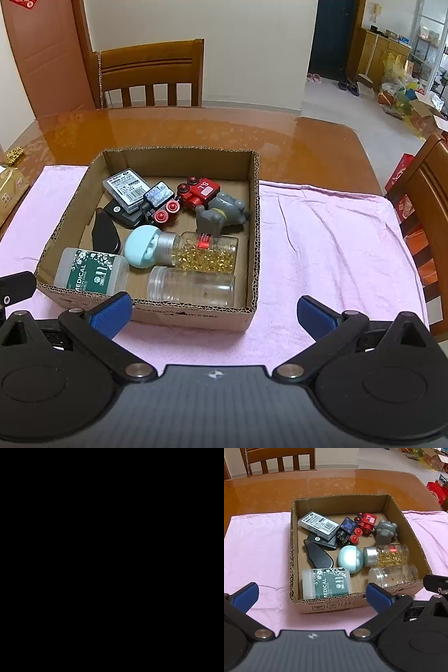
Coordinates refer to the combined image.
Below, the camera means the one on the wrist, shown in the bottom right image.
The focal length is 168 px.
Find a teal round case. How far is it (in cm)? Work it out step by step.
Location: (350, 558)
Edges: (339, 551), (362, 566)
Span in pixels = √((362 − 339)² + (566 − 551)²) = 27 px
Actual span ≈ 5.3 cm
Depth = focal length × actual span / span in pixels = 168 × 5.3 / 27 = 33.0 cm
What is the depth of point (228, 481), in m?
0.603
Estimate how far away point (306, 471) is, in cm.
59.9
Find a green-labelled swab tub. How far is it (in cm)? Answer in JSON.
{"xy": [325, 583], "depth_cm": 26.8}
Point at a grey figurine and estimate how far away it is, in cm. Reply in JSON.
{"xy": [385, 531], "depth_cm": 32.7}
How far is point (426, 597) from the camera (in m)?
0.287
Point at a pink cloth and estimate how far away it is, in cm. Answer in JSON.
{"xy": [251, 541], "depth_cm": 39.8}
